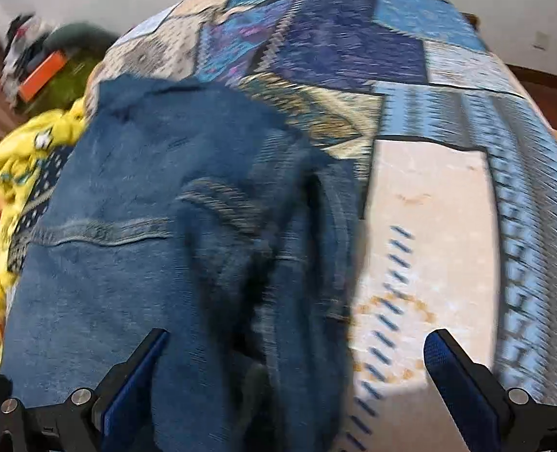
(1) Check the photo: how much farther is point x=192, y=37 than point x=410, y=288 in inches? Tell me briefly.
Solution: About 12.0 inches.
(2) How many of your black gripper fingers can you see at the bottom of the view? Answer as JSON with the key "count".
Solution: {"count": 2}
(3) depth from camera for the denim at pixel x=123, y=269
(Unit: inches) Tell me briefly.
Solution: 5.4 inches, roughly.
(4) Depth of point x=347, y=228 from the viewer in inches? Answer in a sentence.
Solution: Point x=347, y=228 sits about 6.6 inches away.
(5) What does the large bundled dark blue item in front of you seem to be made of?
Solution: It seems to be made of denim.
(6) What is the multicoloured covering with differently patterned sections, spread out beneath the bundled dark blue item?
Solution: It looks like a patchwork quilt or bedspread.
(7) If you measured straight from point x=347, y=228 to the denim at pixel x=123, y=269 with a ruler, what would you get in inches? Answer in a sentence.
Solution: The distance is about 4.9 inches.
